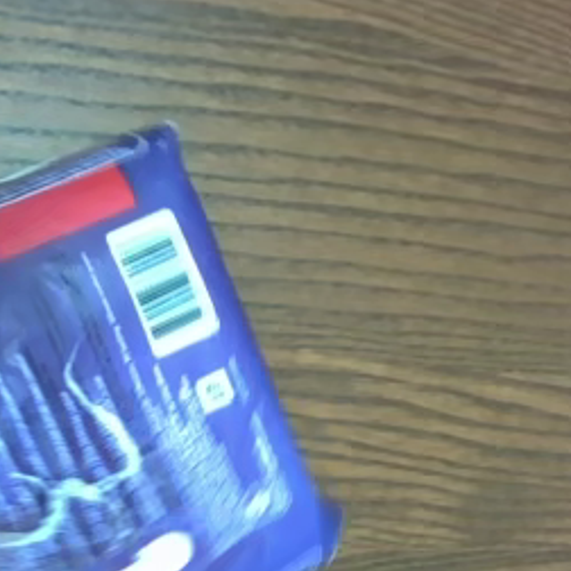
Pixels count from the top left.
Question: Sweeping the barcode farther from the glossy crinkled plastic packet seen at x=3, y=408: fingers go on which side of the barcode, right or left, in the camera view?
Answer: left

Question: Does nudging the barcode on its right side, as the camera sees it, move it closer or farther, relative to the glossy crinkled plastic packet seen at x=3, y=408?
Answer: closer

